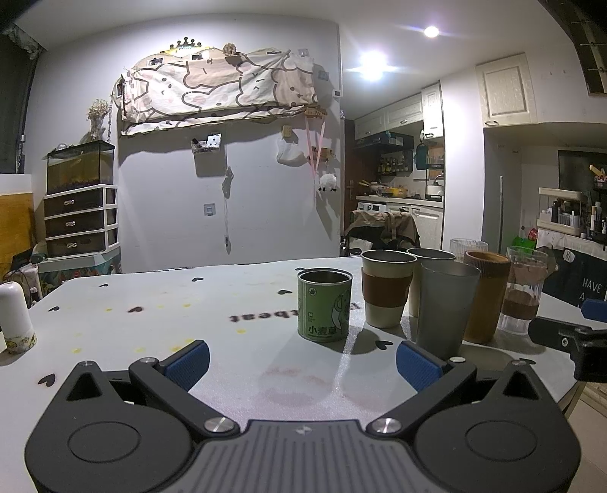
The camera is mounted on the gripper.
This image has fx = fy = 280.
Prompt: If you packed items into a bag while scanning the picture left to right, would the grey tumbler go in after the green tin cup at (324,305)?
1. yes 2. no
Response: 1

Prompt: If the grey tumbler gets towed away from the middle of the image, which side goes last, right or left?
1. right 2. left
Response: 2

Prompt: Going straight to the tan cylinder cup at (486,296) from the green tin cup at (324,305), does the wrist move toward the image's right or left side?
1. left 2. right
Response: 2

